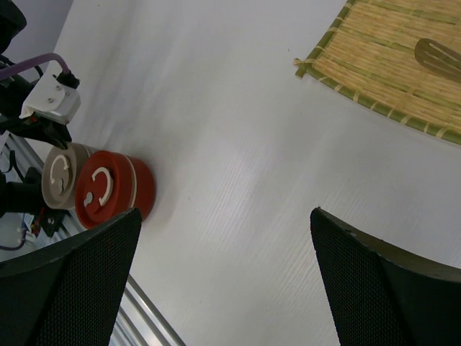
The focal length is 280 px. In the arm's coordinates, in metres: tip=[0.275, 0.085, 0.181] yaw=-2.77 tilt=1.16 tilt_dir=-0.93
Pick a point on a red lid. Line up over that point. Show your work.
Red lid: pixel (104, 185)
Spot straight below the gripper: (312, 224)
Gap right in the image ≈ -0.269 m
Gap up in the image ≈ 0.056 m
Image right, in the arm's axes = (cos(yaw), sin(yaw)) = (cos(-2.77), sin(-2.77)) = (-0.932, -0.363)
Image up, in the arm's axes = (-sin(yaw), cos(yaw)) = (0.363, -0.932)
Move = gap right × image right + gap up × image up = -0.269 × (-0.932, -0.363) + 0.056 × (0.363, -0.932) = (0.271, 0.045) m
Target = tip + move = (0.275, 0.085) + (0.271, 0.045) = (0.546, 0.130) m
Distance to move = √(0.271² + 0.045²) = 0.275 m
Already lined up (within 0.02 m)? 0.275 ≥ 0.02, so no
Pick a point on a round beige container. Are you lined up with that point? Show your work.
Round beige container: pixel (63, 166)
Spot straight below the gripper: (312, 224)
Gap right in the image ≈ -0.390 m
Gap up in the image ≈ 0.101 m
Image right, in the arm's axes = (cos(yaw), sin(yaw)) = (cos(-2.77), sin(-2.77)) = (-0.932, -0.363)
Image up, in the arm's axes = (-sin(yaw), cos(yaw)) = (0.363, -0.932)
Move = gap right × image right + gap up × image up = -0.390 × (-0.932, -0.363) + 0.101 × (0.363, -0.932) = (0.400, 0.047) m
Target = tip + move = (0.275, 0.085) + (0.400, 0.047) = (0.675, 0.132) m
Distance to move = √(0.400² + 0.047²) = 0.403 m
Lined up (within 0.02 m)? 0.403 ≥ 0.02, so no
